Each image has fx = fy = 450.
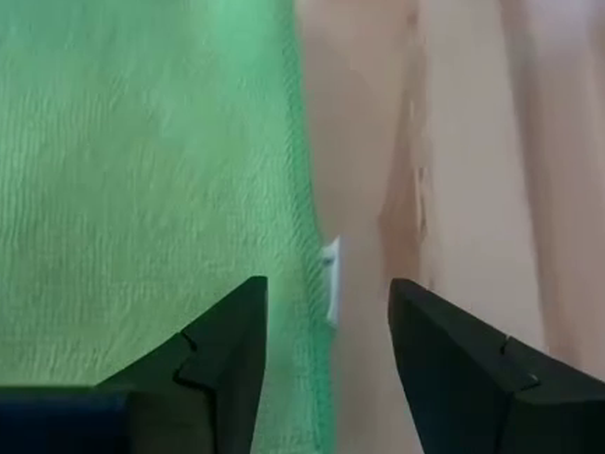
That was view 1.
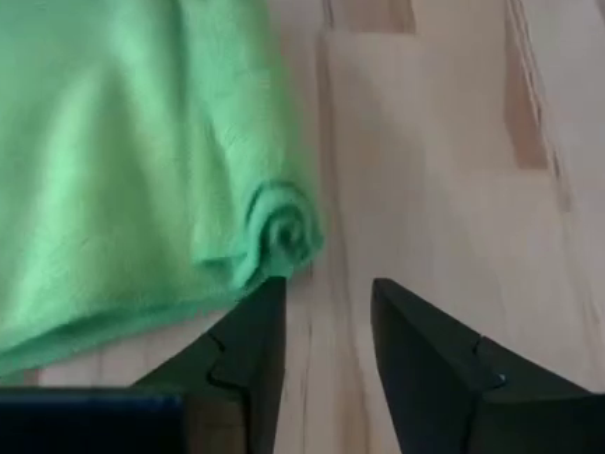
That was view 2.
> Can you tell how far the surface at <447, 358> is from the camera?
I'd say 2.7 inches.
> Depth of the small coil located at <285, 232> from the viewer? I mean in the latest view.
About 5.2 inches from the camera.
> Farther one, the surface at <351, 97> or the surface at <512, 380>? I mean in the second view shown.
The surface at <351, 97>, by depth.
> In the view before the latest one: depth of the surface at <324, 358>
It's 4.3 inches away.
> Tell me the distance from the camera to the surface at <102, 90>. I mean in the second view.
The surface at <102, 90> sits about 5.8 inches away.
